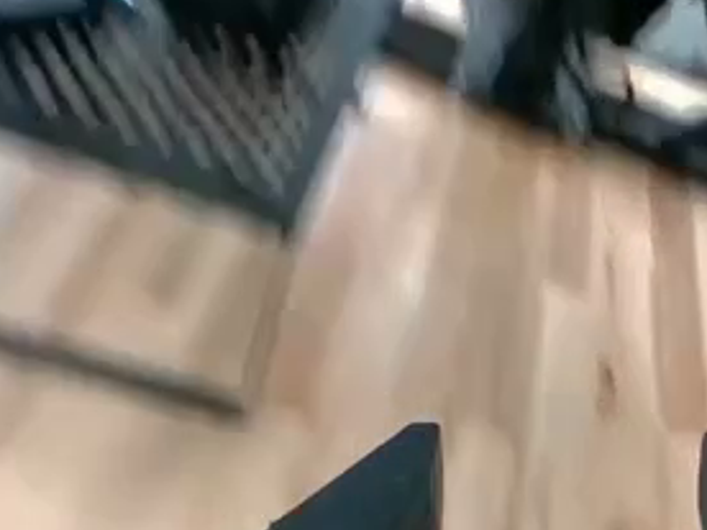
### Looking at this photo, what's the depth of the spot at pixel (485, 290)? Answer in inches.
Approx. 22.8 in.

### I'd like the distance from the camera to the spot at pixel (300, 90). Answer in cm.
Approx. 42.0 cm.

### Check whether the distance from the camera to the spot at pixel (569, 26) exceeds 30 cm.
Yep.

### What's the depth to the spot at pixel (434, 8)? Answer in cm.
Approx. 81.0 cm.

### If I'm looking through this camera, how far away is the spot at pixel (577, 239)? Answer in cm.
Approx. 64.1 cm.

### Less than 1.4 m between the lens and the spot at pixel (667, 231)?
Yep.

